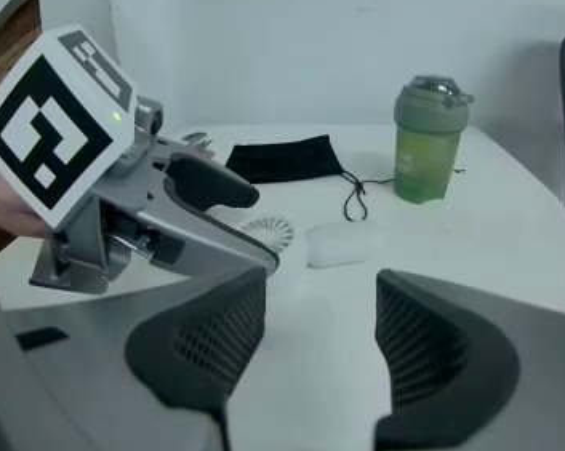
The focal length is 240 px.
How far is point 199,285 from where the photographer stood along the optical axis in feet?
0.299

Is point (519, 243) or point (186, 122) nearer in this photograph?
point (519, 243)

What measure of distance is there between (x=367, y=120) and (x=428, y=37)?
27.0cm

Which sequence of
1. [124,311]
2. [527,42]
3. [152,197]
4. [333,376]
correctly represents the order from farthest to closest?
[527,42] → [333,376] → [152,197] → [124,311]

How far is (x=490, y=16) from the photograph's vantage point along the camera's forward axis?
0.296 meters

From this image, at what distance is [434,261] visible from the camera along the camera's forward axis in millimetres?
212

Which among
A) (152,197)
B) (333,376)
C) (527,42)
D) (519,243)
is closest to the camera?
(152,197)

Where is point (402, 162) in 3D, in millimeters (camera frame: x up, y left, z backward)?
(71, -143, -259)

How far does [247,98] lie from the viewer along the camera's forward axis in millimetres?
618

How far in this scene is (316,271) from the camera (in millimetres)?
231

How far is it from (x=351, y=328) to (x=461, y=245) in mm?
145

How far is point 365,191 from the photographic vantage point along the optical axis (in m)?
0.316

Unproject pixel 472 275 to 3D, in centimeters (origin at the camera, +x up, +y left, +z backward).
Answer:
(-5.8, -17.1, -18.9)

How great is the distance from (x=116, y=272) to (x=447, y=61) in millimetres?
713

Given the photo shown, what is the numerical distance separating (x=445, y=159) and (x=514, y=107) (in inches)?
21.15

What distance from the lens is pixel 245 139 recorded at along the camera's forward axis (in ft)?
1.700

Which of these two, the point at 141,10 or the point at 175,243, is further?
the point at 141,10

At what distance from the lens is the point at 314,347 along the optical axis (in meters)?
0.180

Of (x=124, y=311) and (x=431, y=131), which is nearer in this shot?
(x=124, y=311)

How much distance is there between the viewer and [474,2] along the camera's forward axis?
28.9 cm

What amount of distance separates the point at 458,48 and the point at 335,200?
0.525m

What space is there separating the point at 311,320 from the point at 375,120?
0.553 m

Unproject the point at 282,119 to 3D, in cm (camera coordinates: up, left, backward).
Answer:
(29.5, 0.6, -63.4)
